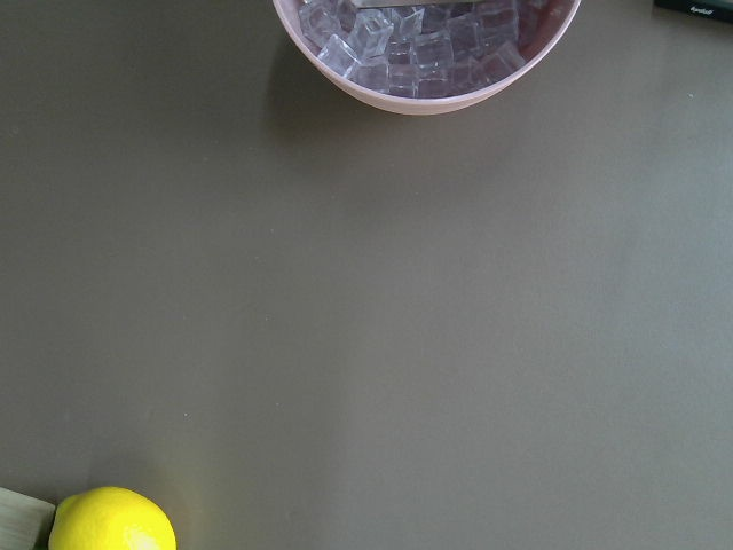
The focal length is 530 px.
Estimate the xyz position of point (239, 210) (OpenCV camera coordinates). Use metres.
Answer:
(-0.100, -0.049, 0.413)

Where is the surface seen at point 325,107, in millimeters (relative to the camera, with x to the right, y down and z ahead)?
(-33, -131, 416)

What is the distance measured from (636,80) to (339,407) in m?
0.339

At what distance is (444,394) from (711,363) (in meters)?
0.199

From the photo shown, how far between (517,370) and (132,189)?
32.9 cm

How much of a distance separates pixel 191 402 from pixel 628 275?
345 millimetres

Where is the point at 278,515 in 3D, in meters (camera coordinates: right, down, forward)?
(-0.067, 0.182, 0.398)

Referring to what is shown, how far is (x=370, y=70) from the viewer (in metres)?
0.357

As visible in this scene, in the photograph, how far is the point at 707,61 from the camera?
1.334 feet

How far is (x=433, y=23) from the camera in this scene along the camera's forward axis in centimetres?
35.7

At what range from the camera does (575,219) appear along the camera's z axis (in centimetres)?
40.3

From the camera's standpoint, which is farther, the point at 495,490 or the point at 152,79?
the point at 152,79

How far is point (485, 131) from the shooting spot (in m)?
0.410

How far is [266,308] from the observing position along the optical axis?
40.8 centimetres

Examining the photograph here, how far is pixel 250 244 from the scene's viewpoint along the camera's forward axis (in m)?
0.411

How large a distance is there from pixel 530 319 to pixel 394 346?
10.5cm

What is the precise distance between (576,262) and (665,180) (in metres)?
0.093

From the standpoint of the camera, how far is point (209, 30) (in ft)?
1.390

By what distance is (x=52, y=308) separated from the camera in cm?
41.5

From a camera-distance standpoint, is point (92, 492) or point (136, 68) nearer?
point (92, 492)

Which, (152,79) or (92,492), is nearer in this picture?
(92,492)
